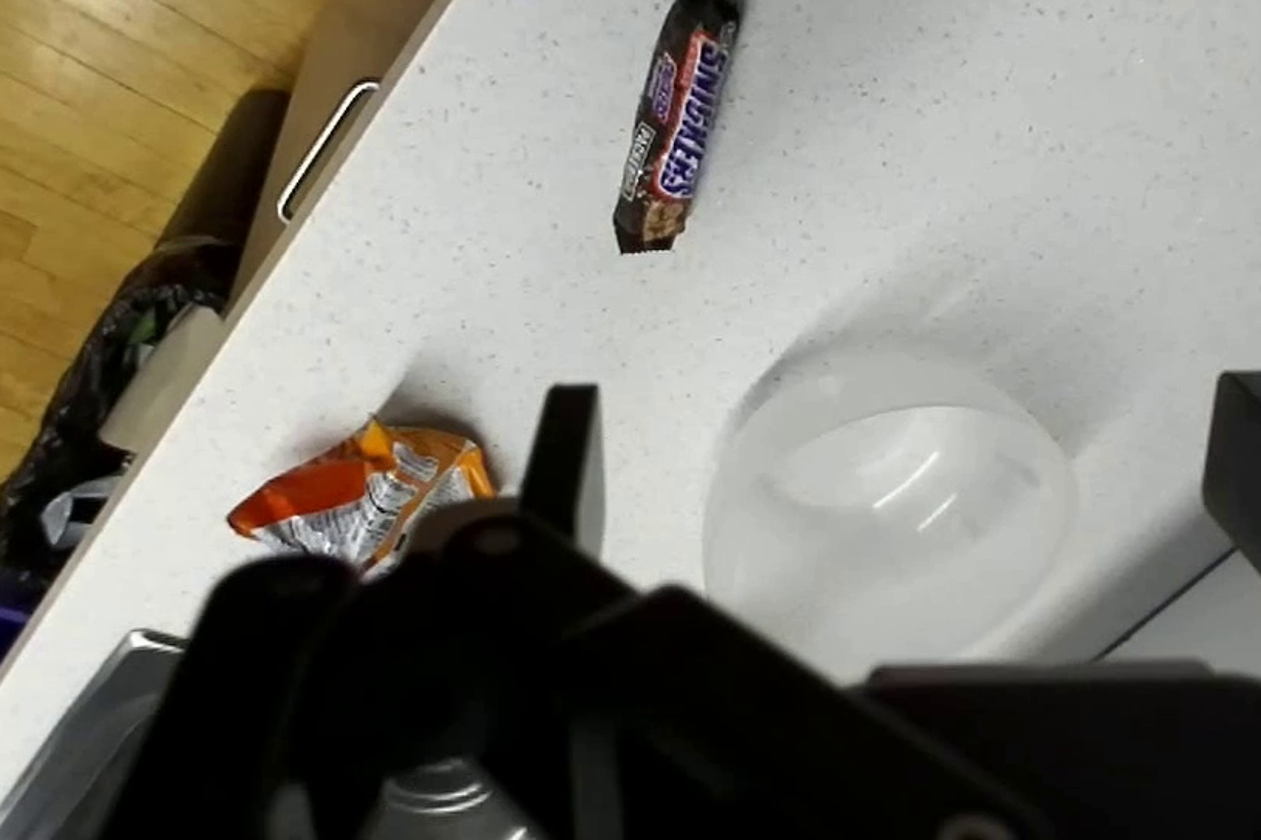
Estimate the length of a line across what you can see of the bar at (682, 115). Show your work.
Real span ≈ 3.5 cm
Opposite edges: (638, 103), (714, 124)
Span in pixels = √((714 - 638)² + (124 - 103)²) = 79 px
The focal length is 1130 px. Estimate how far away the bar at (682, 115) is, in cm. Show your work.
Distance = focal length × real span / span in pixels = 1130 × 3.5 / 79 = 50.1 cm
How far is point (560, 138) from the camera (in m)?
0.510
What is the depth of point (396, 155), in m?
0.500
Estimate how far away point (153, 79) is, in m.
1.408
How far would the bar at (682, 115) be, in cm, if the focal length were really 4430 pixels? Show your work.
Distance = focal length × real span / span in pixels = 4430 × 3.5 / 79 = 196.3 cm
